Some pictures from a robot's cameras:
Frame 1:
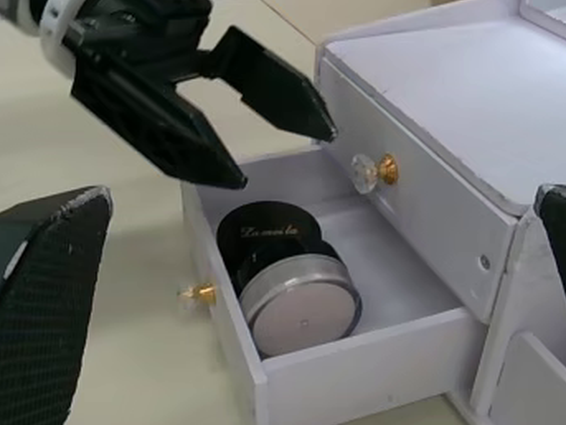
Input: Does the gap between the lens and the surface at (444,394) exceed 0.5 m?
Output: No
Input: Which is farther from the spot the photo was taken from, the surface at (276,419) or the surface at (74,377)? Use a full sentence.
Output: In terms of distance to the camera, between the surface at (276,419) and the surface at (74,377) the larger belongs to the surface at (276,419).
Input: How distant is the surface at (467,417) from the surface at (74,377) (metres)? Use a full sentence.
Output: Measured in 3D, the distance from the surface at (74,377) to the surface at (467,417) is 0.236 m.
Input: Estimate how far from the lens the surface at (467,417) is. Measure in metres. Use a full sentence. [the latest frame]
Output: The surface at (467,417) appears at a camera distance of 0.289 m.
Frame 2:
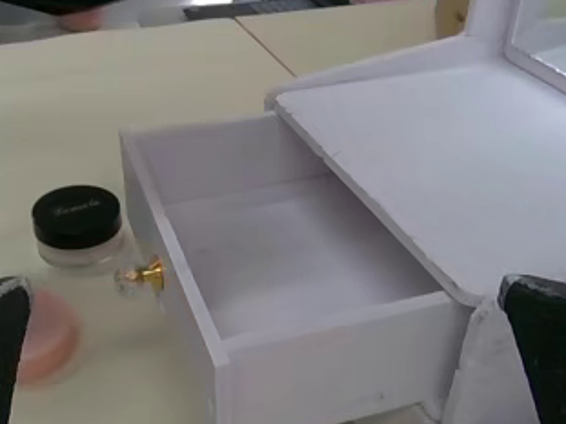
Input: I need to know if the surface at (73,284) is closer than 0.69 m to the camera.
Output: Yes
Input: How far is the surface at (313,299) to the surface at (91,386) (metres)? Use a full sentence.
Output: The Euclidean distance from the surface at (313,299) to the surface at (91,386) measures 0.123 m.
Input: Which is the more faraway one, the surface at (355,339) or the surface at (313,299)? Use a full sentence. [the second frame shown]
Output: Between the surface at (313,299) and the surface at (355,339), the one that lies farther from the camera is the surface at (313,299).
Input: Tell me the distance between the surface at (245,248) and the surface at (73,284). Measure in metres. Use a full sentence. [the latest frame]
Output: The real-world distance between the surface at (245,248) and the surface at (73,284) is approximately 0.130 m.
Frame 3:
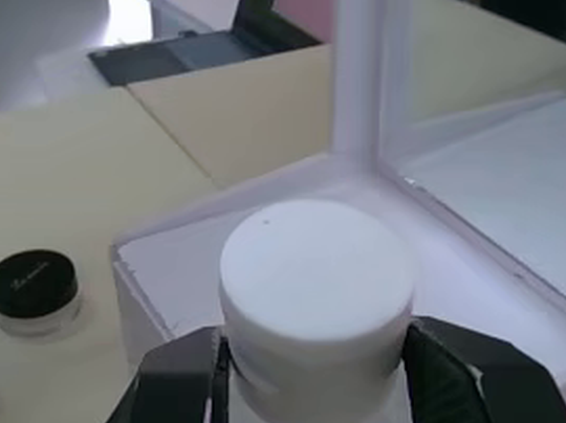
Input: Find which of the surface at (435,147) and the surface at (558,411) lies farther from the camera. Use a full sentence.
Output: From the camera's viewpoint, the farther of the surface at (435,147) and the surface at (558,411) is the surface at (435,147).
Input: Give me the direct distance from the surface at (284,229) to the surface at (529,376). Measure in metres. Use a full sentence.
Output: A string stretched from the surface at (284,229) to the surface at (529,376) would measure 0.036 m.
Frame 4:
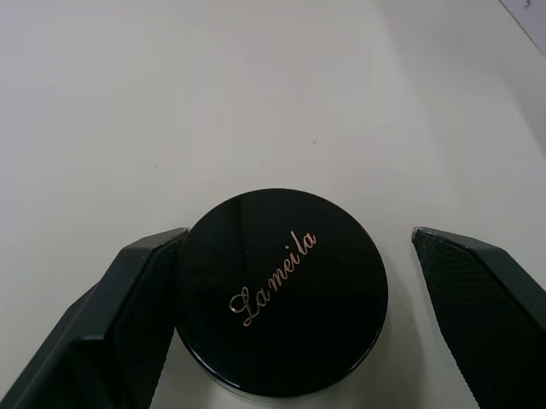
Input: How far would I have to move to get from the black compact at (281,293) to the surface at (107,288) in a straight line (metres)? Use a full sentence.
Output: The distance of the black compact at (281,293) from the surface at (107,288) is about 0.035 m.
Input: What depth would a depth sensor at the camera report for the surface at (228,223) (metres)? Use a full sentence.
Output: From the viewpoint of this photo, the surface at (228,223) is 0.084 m away.
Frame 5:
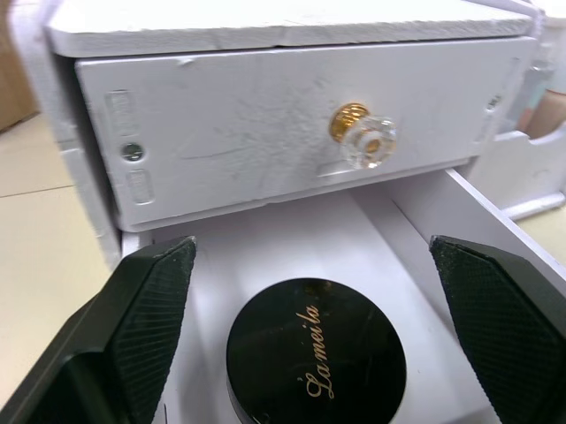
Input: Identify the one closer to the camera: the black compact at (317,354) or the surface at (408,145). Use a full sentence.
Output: In this photo, of the black compact at (317,354) and the surface at (408,145), the one closer to the camera is the black compact at (317,354).
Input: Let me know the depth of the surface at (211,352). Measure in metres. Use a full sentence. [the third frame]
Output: The surface at (211,352) lies at roughly 0.088 m from the camera.
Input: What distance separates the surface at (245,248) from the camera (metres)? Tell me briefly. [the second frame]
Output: The depth at the surface at (245,248) is 0.322 m.
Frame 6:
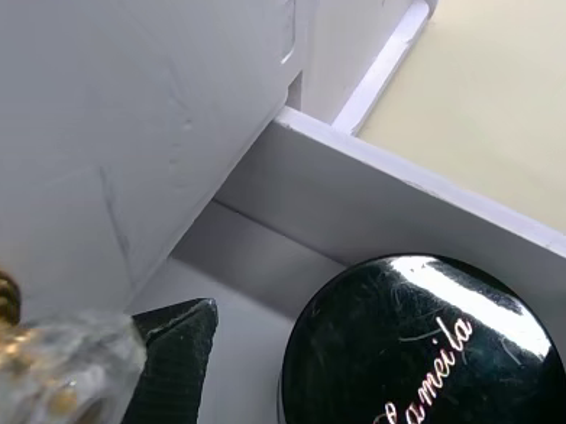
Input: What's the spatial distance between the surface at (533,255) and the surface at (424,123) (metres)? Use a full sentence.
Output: The segment joining the surface at (533,255) and the surface at (424,123) has a length of 0.096 m.
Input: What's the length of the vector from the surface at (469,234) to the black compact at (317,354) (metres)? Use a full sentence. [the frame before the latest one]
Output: The straight-line distance between the surface at (469,234) and the black compact at (317,354) is 0.105 m.
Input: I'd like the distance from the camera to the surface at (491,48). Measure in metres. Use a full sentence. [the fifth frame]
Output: The camera is separated from the surface at (491,48) by 0.114 m.
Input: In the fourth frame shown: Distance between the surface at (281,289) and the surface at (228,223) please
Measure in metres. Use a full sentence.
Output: Measured in 3D, the distance from the surface at (281,289) to the surface at (228,223) is 0.021 m.
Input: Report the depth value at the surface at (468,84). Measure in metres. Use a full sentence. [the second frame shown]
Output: In camera coordinates, the surface at (468,84) has a depth of 0.353 m.
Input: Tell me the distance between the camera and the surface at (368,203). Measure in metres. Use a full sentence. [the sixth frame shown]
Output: The distance between the lens and the surface at (368,203) is 0.118 m.
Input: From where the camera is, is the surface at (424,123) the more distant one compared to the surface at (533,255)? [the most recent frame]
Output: Yes
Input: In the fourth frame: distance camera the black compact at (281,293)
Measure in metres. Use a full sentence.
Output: The distance from the camera to the black compact at (281,293) is 0.074 m.
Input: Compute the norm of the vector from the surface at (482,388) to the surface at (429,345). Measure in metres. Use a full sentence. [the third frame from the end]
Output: The Euclidean distance from the surface at (482,388) to the surface at (429,345) measures 0.025 m.
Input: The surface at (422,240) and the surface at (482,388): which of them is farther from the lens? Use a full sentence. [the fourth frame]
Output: Ranking the surface at (422,240) and the surface at (482,388) by depth, the farther comes out as the surface at (422,240).
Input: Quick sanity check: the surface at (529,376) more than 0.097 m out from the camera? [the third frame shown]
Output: No
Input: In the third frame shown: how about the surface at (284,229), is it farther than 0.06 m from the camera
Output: Yes
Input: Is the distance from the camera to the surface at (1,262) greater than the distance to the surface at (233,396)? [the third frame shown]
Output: Yes
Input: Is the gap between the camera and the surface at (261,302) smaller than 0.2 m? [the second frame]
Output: No
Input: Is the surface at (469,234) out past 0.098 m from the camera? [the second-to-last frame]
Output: Yes
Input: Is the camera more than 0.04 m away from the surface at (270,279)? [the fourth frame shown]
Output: Yes
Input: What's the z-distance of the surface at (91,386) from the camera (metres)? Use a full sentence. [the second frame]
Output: In camera coordinates, the surface at (91,386) has a depth of 0.337 m.
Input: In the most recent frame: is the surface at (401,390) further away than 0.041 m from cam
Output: Yes
